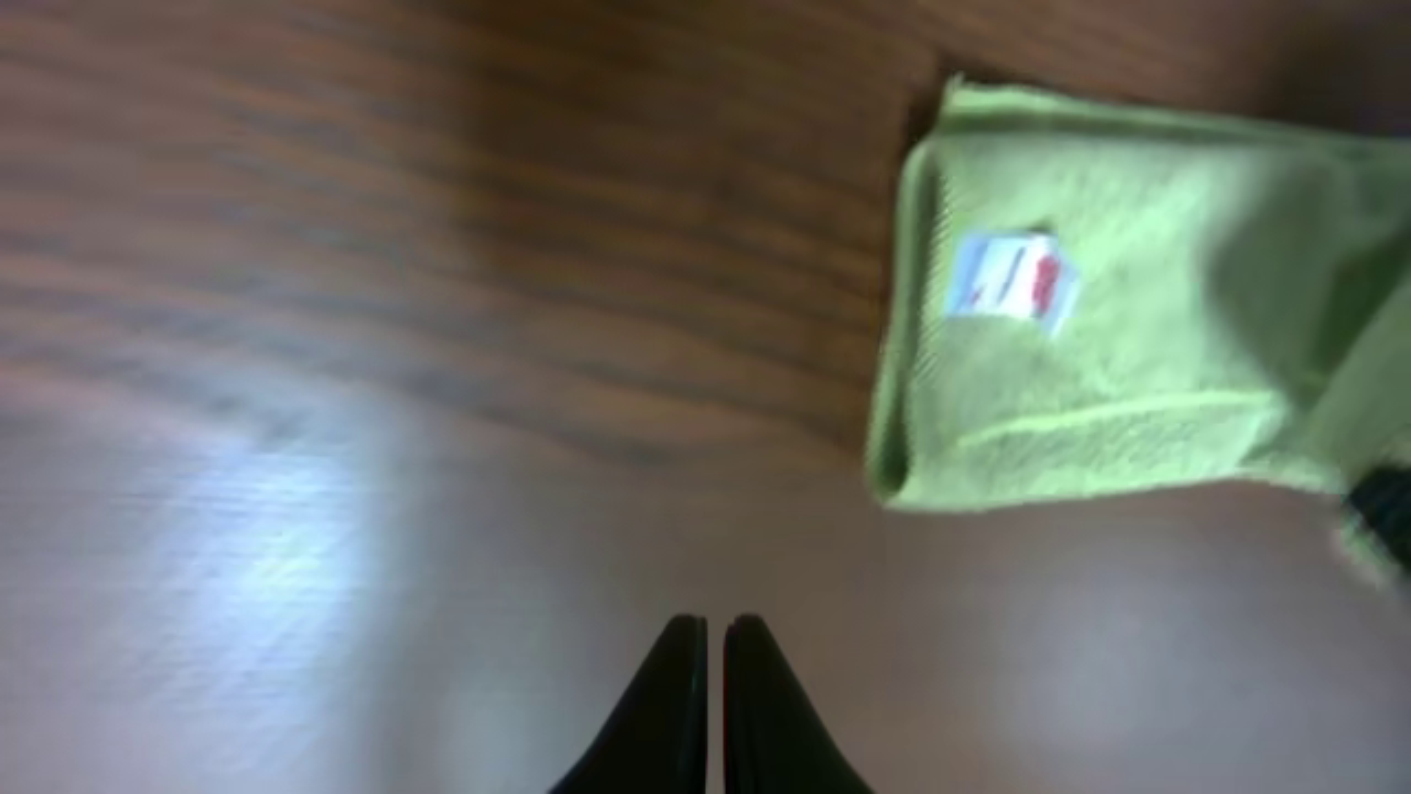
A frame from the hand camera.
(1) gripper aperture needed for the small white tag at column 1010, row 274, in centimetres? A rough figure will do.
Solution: 2 centimetres
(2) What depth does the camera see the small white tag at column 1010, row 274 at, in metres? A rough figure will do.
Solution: 0.19 metres
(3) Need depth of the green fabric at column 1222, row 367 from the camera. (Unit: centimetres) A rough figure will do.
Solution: 23 centimetres
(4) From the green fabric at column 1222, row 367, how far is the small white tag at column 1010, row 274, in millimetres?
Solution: 101 millimetres
